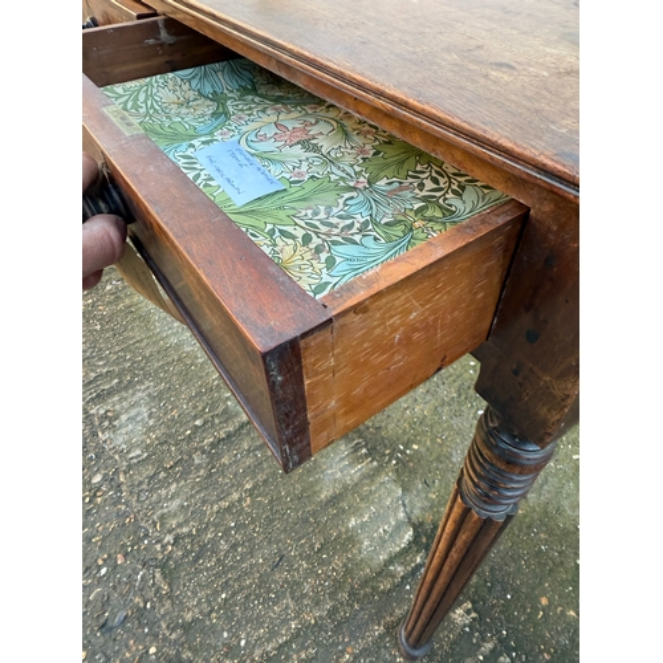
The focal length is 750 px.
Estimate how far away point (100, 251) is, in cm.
105.4
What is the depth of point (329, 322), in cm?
77.6
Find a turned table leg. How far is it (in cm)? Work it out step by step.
Position in the image: (471, 521)
Edges: (407, 654), (513, 436)
Size in the image = sqrt((513 - 407)**2 + (654 - 436)**2) = 242 px
True size ~ 40.0 cm
Depth = focal length * true size / size in the image = 750 * 40.0 / 242 = 124.0 cm
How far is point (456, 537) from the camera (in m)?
1.300
